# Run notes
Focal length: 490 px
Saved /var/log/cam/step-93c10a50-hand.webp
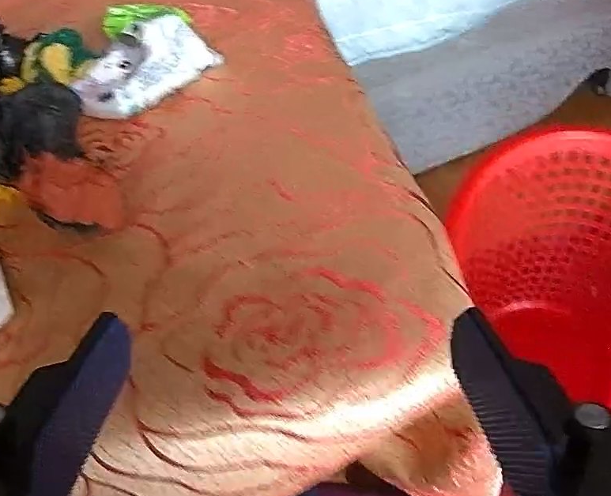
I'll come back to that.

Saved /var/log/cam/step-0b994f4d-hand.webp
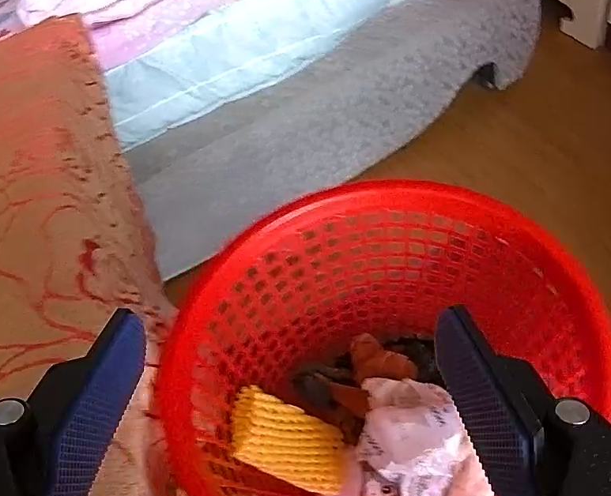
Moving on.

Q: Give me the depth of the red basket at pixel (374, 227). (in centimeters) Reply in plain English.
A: 27.3 centimetres.
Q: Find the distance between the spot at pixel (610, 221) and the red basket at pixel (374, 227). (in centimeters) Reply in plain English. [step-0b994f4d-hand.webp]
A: Close to 80.8 centimetres.
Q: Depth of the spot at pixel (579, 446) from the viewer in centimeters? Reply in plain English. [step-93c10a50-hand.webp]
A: 6.8 centimetres or so.
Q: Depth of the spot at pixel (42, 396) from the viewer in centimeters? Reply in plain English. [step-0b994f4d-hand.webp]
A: It's 7.7 centimetres away.
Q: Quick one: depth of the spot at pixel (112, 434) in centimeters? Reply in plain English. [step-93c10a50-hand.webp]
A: It's roughly 15.4 centimetres from the lens.
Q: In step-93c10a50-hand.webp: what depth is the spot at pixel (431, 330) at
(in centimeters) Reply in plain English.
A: I'd estimate 16.5 centimetres.
